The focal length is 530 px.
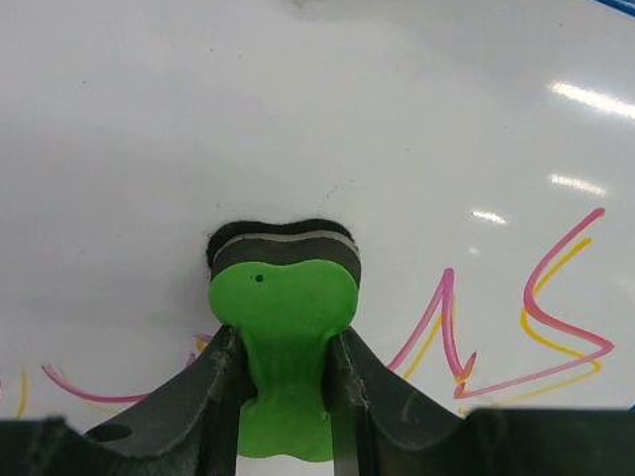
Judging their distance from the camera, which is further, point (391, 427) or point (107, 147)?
point (107, 147)

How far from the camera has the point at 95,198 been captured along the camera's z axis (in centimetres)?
14.9

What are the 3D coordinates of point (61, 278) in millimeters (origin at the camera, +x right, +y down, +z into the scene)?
(-80, 13, 162)

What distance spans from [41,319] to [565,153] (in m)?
0.167

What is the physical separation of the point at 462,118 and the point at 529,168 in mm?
25

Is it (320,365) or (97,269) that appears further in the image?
(97,269)

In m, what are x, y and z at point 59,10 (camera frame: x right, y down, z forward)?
(-0.060, -0.053, 0.125)

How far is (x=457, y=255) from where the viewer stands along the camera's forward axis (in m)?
0.163

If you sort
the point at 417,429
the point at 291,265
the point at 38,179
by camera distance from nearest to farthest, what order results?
the point at 417,429 < the point at 291,265 < the point at 38,179

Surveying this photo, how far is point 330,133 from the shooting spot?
14.3cm

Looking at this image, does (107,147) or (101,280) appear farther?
(101,280)

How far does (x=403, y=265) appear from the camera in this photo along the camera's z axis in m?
0.163

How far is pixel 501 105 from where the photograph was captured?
0.141 meters

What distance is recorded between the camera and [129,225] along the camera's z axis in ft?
0.503

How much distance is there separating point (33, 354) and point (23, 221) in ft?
0.176

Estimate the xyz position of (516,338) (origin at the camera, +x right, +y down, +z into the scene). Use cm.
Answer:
(6.7, 3.4, 18.0)

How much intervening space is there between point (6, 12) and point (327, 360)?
11.3 cm

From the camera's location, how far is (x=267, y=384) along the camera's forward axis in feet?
0.449

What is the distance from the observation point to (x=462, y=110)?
0.464ft

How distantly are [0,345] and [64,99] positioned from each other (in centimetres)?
9.2

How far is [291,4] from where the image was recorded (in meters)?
0.127

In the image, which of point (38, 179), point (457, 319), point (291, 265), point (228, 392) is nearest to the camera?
point (228, 392)

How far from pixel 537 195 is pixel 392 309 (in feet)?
0.181
